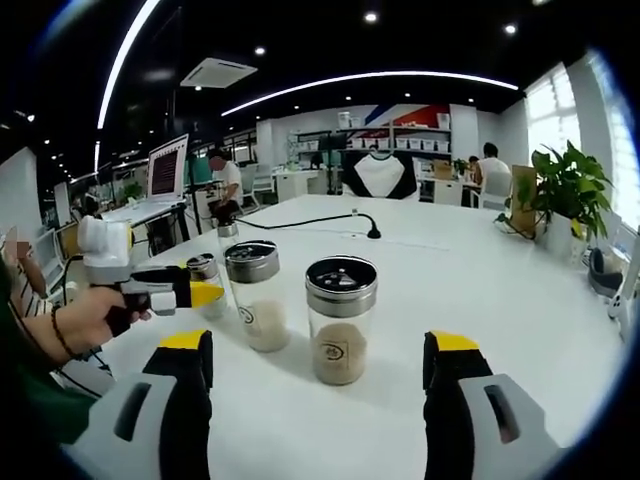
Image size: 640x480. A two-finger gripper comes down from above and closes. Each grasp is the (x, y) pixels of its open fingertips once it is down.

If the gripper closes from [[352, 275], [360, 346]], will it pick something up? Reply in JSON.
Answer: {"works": true}

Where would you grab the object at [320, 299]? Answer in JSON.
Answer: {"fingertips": [[294, 302], [386, 302]]}

